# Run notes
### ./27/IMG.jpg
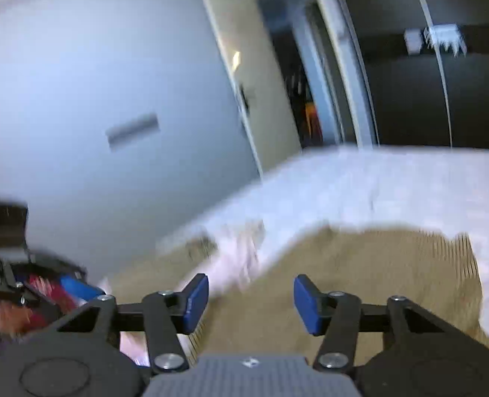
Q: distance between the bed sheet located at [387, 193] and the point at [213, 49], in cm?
around 191 cm

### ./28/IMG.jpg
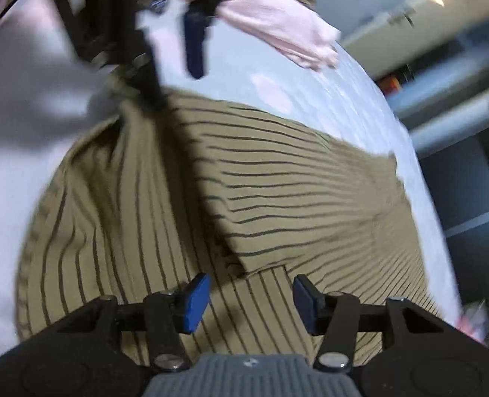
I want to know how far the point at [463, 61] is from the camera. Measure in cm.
around 238 cm

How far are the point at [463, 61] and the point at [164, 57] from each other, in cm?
around 387 cm

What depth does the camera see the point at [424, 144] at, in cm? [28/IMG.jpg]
around 201 cm

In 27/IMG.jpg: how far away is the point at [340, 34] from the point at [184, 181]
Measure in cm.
around 188 cm

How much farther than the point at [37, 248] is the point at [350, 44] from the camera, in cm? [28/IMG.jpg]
around 173 cm

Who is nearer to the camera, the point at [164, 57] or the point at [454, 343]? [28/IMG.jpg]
the point at [454, 343]

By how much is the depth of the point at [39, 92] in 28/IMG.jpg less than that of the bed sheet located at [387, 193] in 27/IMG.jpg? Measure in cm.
93 cm

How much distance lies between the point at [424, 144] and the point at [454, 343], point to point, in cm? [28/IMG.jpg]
around 252 cm

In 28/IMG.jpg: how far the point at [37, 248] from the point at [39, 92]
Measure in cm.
around 11 cm

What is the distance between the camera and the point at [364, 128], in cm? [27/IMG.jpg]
around 237 cm

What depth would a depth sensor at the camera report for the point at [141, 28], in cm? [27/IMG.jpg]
around 173 cm

